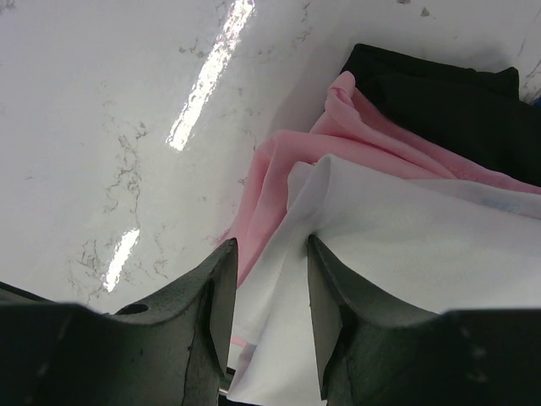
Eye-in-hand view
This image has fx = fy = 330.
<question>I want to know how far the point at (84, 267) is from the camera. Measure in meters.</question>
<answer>The camera is 0.264 meters from the point at (84, 267).</answer>
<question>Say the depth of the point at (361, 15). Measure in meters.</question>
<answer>Around 0.166 meters.</answer>
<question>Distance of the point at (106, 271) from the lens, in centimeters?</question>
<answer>The depth is 26.6 centimeters.</answer>
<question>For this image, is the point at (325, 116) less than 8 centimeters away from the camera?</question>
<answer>Nope.</answer>
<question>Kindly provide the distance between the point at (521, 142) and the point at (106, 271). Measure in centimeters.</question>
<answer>Best guess: 29.2 centimeters.</answer>
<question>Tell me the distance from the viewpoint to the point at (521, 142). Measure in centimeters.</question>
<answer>I'd say 16.3 centimeters.</answer>
